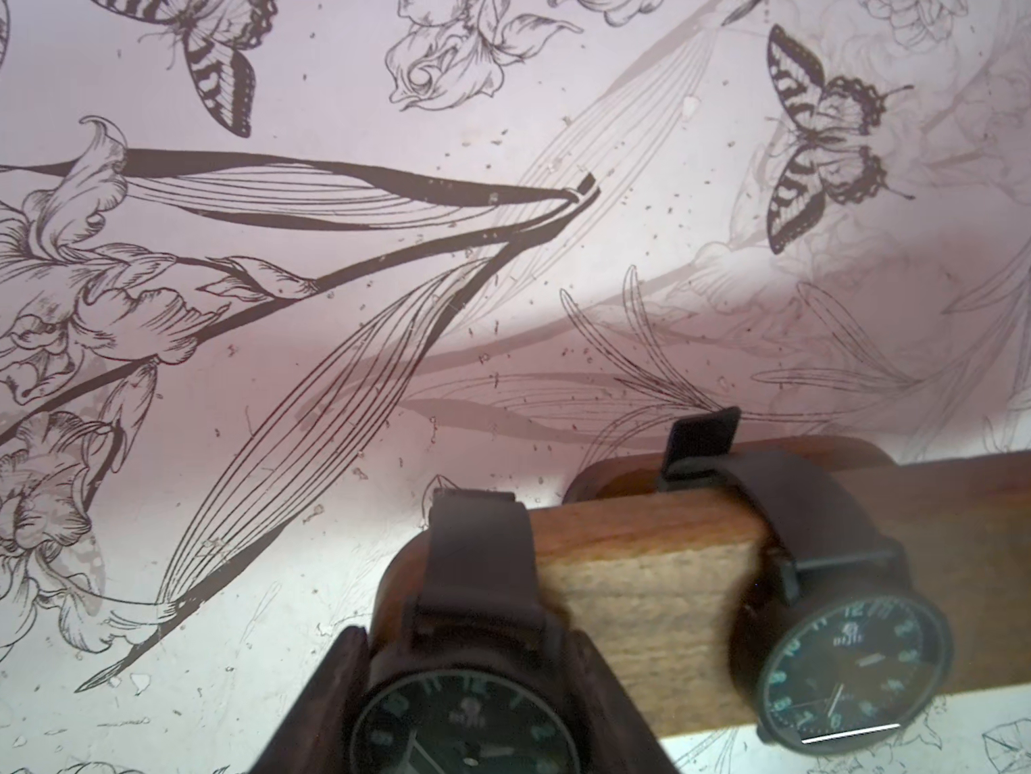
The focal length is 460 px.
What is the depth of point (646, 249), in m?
0.19
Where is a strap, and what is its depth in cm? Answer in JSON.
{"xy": [823, 528], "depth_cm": 9.1}
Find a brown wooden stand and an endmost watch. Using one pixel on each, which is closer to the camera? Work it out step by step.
Brown wooden stand: at (630, 581), depth ≈ 9.2 cm
Endmost watch: at (463, 739), depth ≈ 7.1 cm
Comparison: 7.1 < 9.2
Closer: endmost watch
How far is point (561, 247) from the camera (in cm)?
18.7
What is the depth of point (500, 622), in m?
0.07
